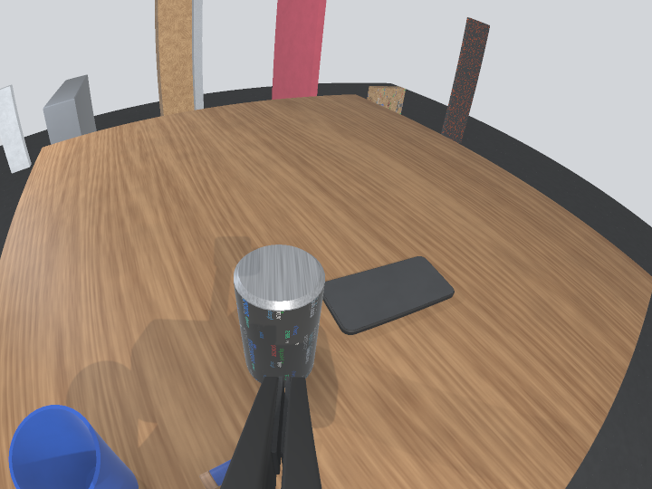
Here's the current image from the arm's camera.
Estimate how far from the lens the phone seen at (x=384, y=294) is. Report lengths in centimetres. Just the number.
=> 38.3
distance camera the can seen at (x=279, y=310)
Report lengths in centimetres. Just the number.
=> 21.2
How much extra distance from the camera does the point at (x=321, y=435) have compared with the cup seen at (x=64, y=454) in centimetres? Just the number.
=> 9.2
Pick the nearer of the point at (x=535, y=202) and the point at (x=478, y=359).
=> point at (x=478, y=359)
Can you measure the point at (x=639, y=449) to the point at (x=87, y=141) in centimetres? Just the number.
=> 241.4
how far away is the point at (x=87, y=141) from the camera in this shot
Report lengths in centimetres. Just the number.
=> 69.3
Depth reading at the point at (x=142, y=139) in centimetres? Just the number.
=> 70.7
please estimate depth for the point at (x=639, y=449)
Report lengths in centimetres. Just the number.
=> 84.5
